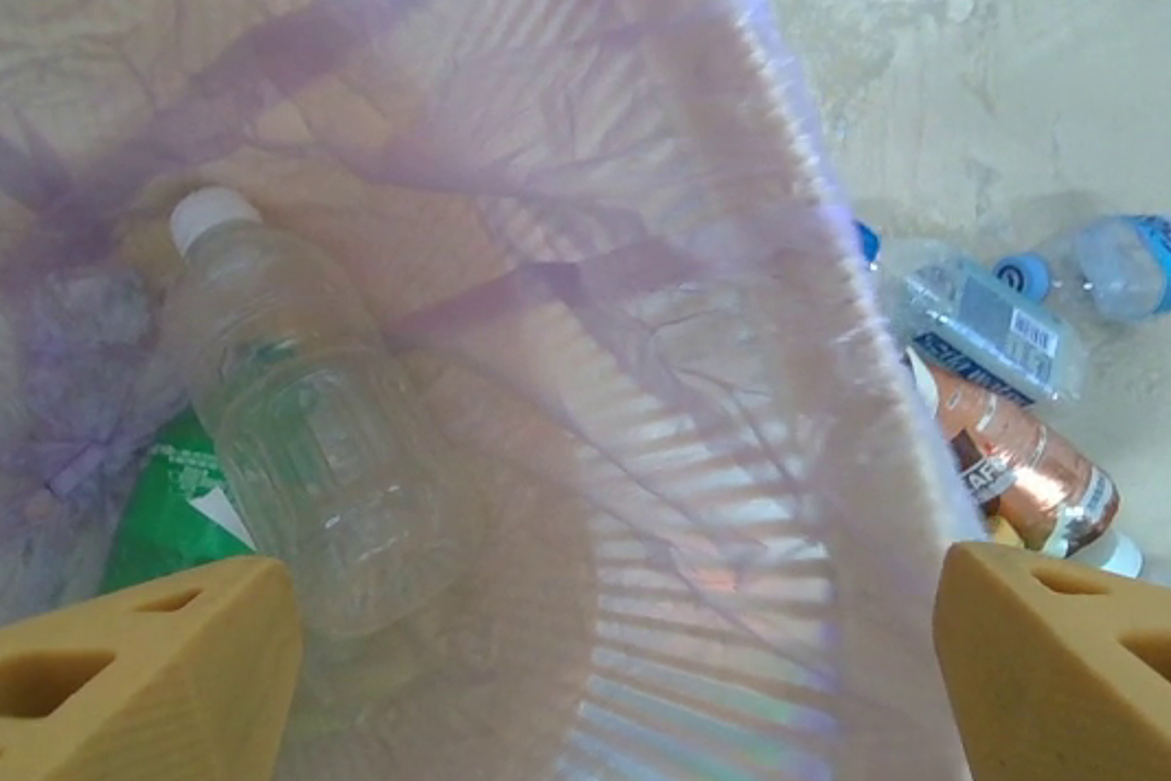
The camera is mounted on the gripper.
- grip width for the bottle at (330,453): 2.4 inches
- 3D distance between the bottle at (330,453) and the blue label at (1163,235): 20.8 inches
- camera depth of the blue label at (1163,235): 21.2 inches
- the bottle at (330,453) z-depth: 10.0 inches
